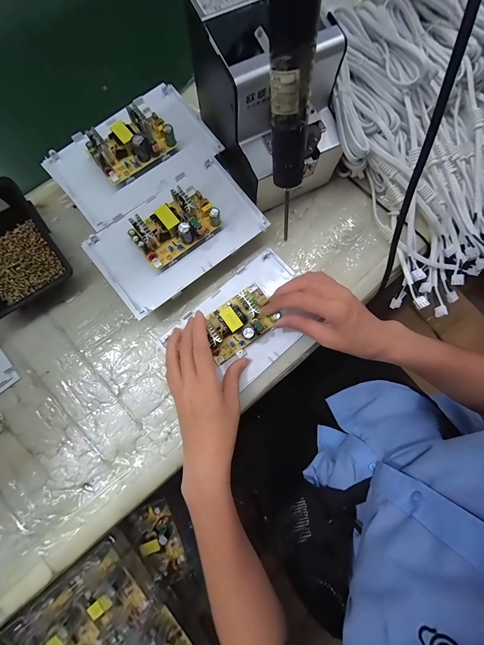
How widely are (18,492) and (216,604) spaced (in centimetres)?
25.8

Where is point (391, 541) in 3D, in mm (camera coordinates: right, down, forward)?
(126, 186, 230)

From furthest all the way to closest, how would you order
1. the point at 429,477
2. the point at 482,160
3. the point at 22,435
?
the point at 482,160 → the point at 22,435 → the point at 429,477

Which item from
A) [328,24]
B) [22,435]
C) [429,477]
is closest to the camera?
[429,477]

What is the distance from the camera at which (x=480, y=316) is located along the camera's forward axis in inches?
32.93

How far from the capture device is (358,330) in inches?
11.86

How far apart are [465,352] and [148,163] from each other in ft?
1.519

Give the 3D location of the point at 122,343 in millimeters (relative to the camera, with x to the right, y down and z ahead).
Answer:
(-156, 28, 356)

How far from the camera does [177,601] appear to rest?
14.95 inches

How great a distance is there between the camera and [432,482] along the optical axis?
23.9 cm

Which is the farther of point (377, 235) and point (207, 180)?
point (377, 235)

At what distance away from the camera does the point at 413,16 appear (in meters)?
0.351

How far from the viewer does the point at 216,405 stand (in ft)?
0.932

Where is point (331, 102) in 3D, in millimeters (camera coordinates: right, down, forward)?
(107, -263, 325)

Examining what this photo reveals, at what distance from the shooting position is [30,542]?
311mm

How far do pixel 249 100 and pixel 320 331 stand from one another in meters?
0.255

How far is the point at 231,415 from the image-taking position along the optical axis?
0.292m

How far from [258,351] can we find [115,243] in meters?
0.220

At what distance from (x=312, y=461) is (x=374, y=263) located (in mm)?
334

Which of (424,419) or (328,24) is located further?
(424,419)

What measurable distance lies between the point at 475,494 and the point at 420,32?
0.523m

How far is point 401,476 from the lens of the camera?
0.863 ft

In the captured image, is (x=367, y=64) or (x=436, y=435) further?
(x=436, y=435)
